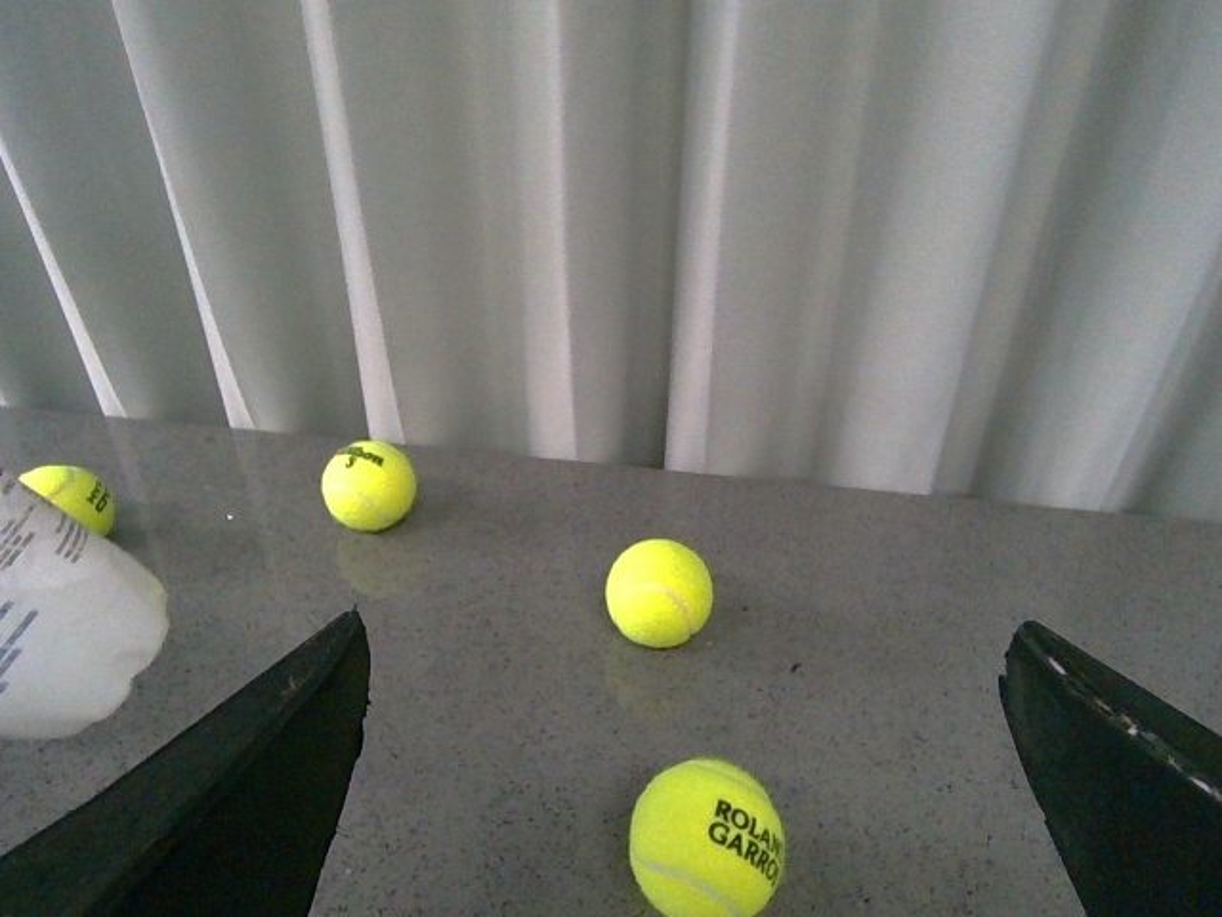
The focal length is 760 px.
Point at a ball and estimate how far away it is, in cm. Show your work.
Position in the image: (707, 835)
Opposite edges: (631, 837), (783, 837)
Span in the image = 783 - 631 = 152 px
True span ≈ 6.3 cm
Distance from the camera = focal length × true span / span in the image = 760 × 6.3 / 152 = 31.5 cm
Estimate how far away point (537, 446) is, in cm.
70.5
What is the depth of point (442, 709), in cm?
43.7
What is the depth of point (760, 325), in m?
0.605
